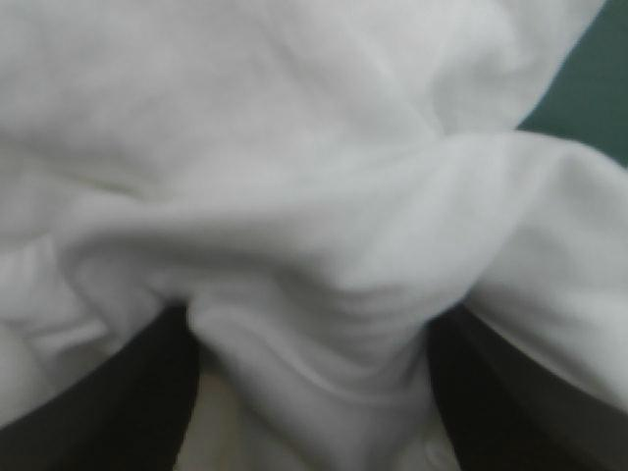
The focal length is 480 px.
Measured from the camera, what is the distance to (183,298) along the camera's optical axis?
0.115 metres

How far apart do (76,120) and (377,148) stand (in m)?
0.066

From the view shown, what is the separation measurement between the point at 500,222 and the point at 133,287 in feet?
0.279

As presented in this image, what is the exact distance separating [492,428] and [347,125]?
65 millimetres

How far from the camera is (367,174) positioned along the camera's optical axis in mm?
105

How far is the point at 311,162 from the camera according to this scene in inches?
4.16

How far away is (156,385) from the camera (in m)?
0.093

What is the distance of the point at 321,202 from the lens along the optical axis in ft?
0.335

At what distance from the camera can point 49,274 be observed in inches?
4.45

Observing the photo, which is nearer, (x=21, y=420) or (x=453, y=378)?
(x=21, y=420)

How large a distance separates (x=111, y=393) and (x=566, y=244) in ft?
0.319

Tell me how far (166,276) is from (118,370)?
3.0 cm

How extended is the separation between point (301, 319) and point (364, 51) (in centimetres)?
6.1

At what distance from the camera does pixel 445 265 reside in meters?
0.105

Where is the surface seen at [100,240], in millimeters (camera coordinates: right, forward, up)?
(-46, 108, -7)

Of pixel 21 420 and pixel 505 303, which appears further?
pixel 505 303

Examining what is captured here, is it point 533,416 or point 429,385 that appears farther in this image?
point 429,385

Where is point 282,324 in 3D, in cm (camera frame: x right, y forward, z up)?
(-0.7, 11.4, -2.7)

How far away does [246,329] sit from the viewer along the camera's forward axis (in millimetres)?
112

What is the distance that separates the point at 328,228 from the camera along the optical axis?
102 millimetres

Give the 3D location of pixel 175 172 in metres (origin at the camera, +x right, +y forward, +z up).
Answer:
(-0.030, 0.107, 0.009)
